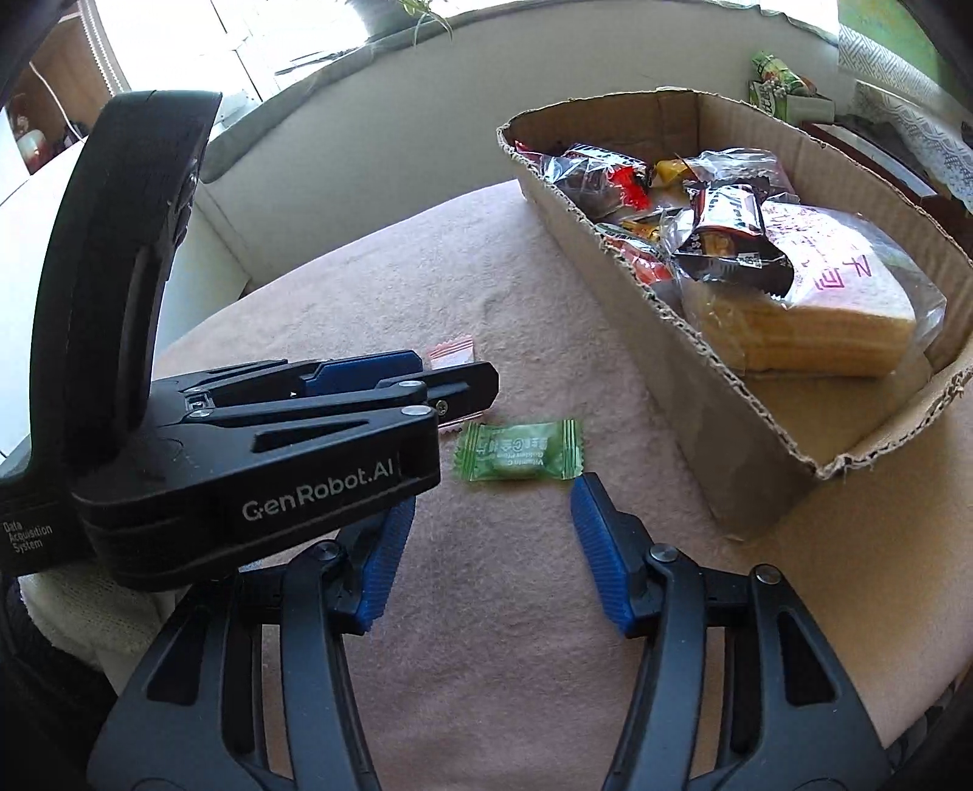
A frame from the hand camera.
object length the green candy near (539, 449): 5 centimeters
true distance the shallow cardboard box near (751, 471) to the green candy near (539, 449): 8 centimeters
